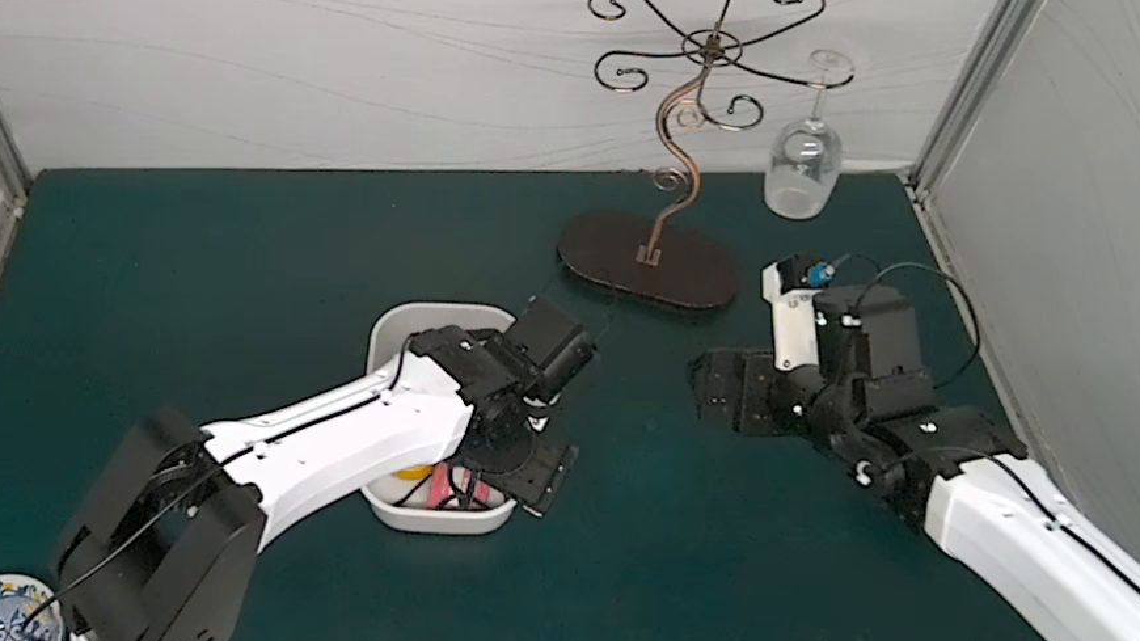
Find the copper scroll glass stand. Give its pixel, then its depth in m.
(615, 253), 1.136 m
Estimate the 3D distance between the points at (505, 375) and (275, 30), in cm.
61.3
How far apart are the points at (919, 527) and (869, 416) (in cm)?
7.9
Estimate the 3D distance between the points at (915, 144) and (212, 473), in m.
1.074
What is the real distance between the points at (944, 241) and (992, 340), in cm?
15.7
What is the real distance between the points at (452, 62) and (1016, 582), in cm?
79.1
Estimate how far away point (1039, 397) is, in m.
1.071
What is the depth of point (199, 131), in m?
1.218
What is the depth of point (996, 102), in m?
1.143
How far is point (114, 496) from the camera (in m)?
0.504
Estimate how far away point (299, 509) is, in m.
0.542
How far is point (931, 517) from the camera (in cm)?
59.0
